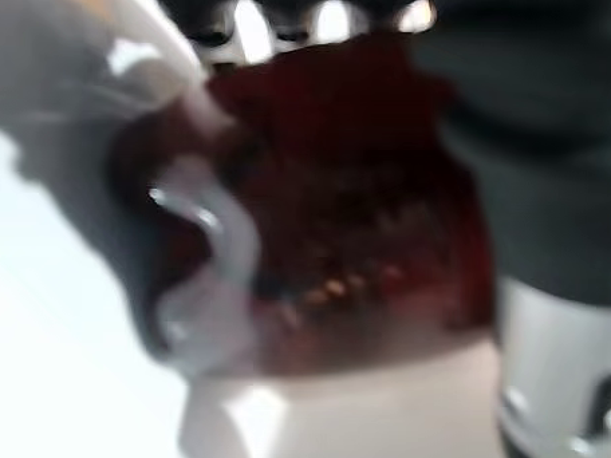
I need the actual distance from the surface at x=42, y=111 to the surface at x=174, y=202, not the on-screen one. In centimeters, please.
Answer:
3 centimeters
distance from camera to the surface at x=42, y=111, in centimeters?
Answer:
9 centimeters
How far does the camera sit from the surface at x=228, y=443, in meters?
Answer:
0.12 meters
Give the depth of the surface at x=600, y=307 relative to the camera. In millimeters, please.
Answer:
59 millimeters
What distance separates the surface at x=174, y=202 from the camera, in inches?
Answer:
4 inches
